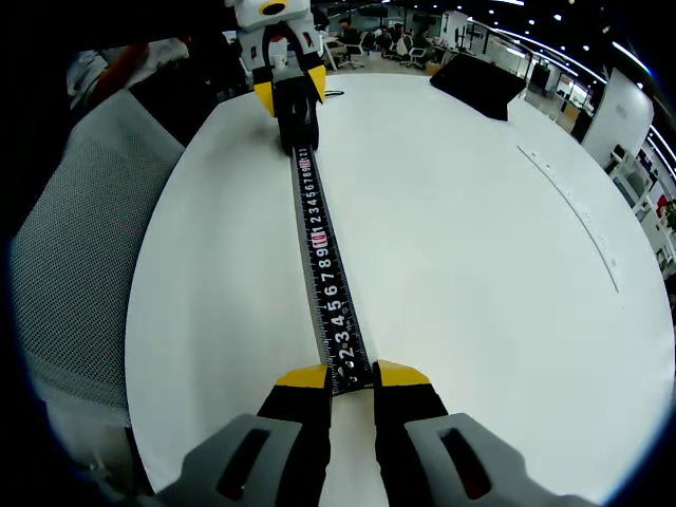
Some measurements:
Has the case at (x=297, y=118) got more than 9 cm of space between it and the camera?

Yep.

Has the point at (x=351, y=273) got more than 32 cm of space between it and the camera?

Nope.

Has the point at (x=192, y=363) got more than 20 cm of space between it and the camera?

Nope.

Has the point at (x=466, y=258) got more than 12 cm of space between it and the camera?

Yep.

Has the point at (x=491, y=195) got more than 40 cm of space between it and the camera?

Nope.

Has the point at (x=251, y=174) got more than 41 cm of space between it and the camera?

Nope.

